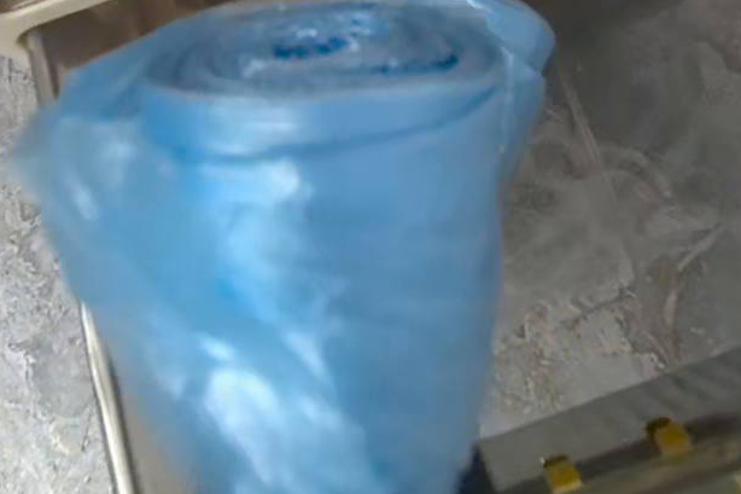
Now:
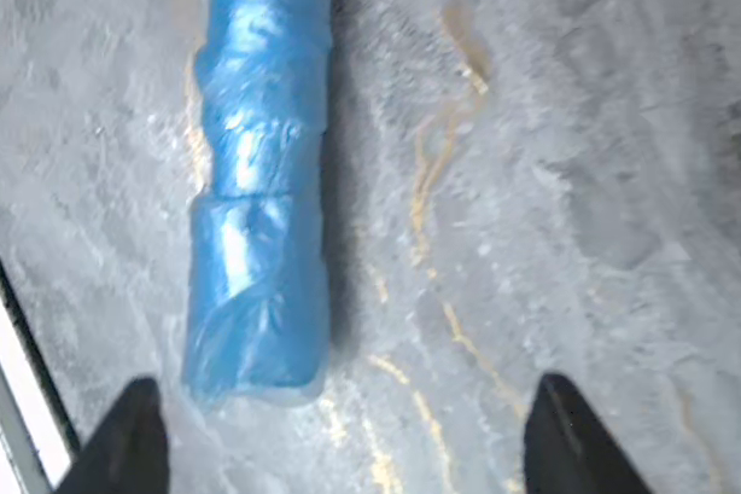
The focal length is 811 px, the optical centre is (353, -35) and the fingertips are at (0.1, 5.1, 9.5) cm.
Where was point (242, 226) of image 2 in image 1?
out of view
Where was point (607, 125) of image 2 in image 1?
[59, 300]
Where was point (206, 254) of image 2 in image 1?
out of view
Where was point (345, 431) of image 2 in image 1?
out of view
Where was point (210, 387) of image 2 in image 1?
out of view
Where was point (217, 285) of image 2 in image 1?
out of view
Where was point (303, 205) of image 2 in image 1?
out of view
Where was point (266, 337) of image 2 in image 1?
out of view
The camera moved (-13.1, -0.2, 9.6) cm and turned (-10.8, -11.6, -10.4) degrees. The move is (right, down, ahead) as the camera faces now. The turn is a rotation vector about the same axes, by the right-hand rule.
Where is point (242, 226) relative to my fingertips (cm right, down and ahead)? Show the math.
In image 1: out of view, so can't triangulate
Depth ≈ 22.1 cm
Right of the camera ≈ -3.0 cm
Down from the camera ≈ 6.6 cm
Offset = (right, down, depth) - fingertips = (-3.0, 6.6, 22.1) - (0.1, 5.1, 9.5) = (-3.1, 1.5, 12.6) cm
Would closing now pinch that exact spot? no
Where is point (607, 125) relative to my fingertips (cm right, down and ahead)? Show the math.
In image 1: (59, 300)
Lens distortion: small
Without the rotation = (59, 300) rotated by (10.8, 11.6, 10.4) degrees = (208, 82)
Disparity in x = 208 - 607 = -399 px
Pixels from centre = 208 - 353 = -145 px
Depth = (focal length · move right - pixels from centre · move ahead) / disparity = (811 · (-13.1) - (-145) · 9.6) / (-399) = (-10624.1 - (-1392)) / (-399) = -9232.1 / (-399) = 23.1 cm
Right of the camera ≈ 7.3 cm
Down from the camera ≈ 4.2 cm
Offset = (right, down, depth) - fingertips = (7.3, 4.2, 23.1) - (0.1, 5.1, 9.5) = (7.2, -0.9, 13.6) cm
Would closing now pinch that exact spot? no
